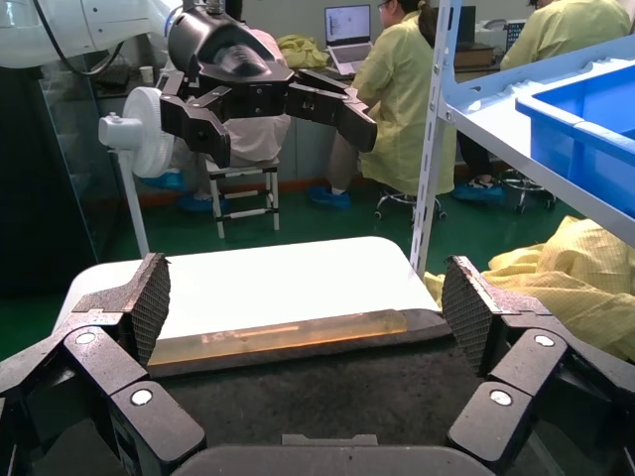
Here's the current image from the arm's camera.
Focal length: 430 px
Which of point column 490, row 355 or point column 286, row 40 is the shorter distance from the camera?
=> point column 490, row 355
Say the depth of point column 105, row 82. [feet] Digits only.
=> 7.5
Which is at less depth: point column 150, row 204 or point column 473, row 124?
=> point column 473, row 124
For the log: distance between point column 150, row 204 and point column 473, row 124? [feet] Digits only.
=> 8.0
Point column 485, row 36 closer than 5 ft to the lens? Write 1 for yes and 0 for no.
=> 0
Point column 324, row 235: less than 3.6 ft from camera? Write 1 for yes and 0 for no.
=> 0
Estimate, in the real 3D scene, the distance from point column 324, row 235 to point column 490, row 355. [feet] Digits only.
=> 7.5
